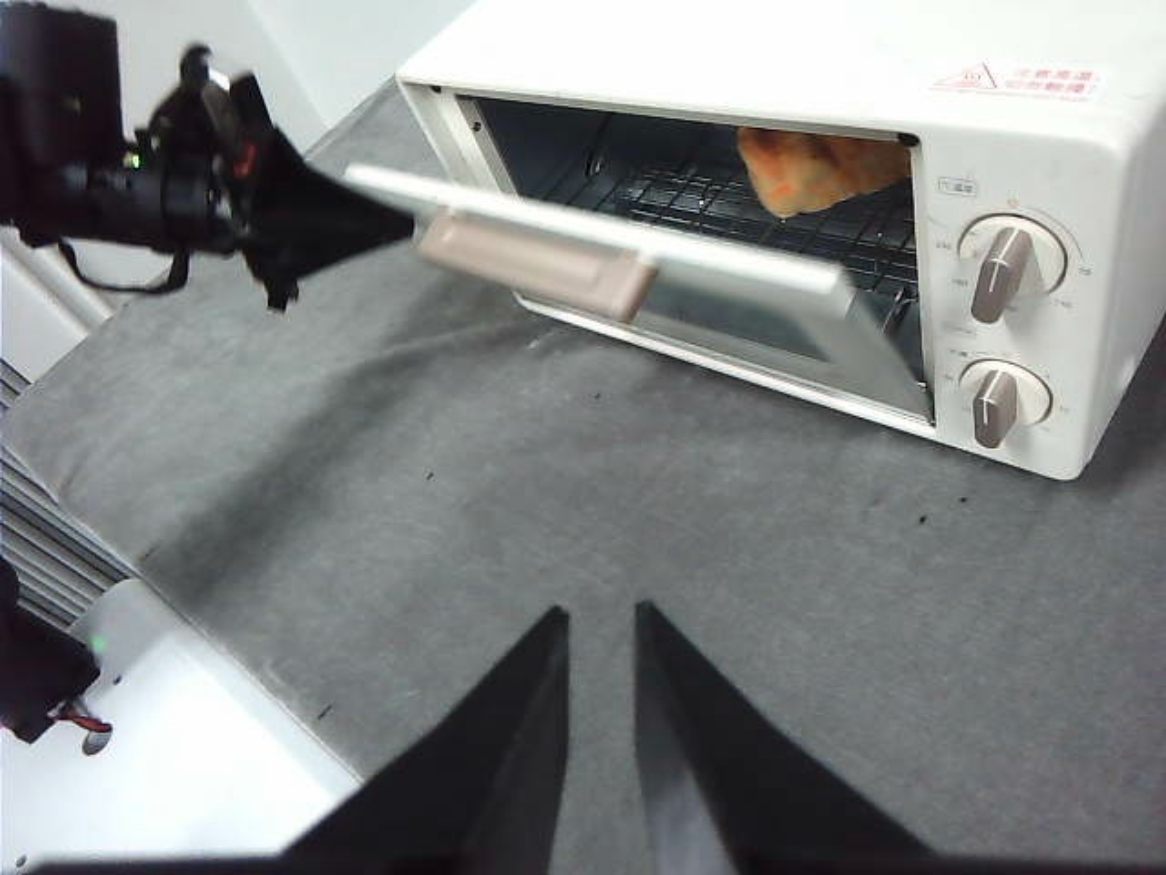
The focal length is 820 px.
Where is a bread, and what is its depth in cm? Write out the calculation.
Location: (818, 168)
Edge pixels: (746, 170), (897, 183)
Size in pixels = √((897 − 746)² + (183 − 170)²) = 152 px
Physical size ≈ 6.7 cm
Distance = focal length × physical size ÷ size in pixels = 820 × 6.7 ÷ 152 = 36.1 cm
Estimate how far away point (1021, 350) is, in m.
0.33
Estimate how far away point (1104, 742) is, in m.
0.33
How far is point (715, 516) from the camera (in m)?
0.45
